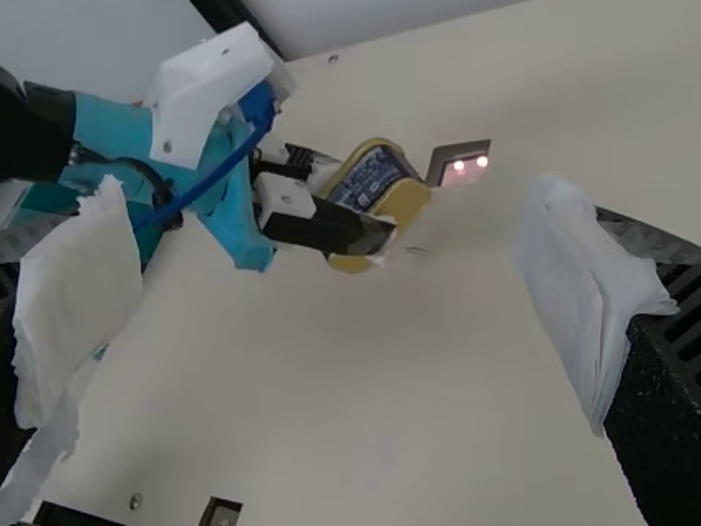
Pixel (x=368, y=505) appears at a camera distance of 49.0 cm.
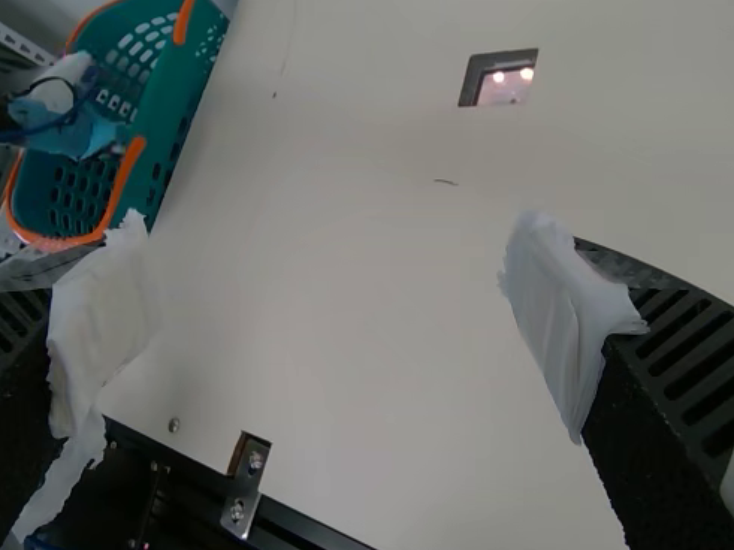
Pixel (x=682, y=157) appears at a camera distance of 38.8 cm.
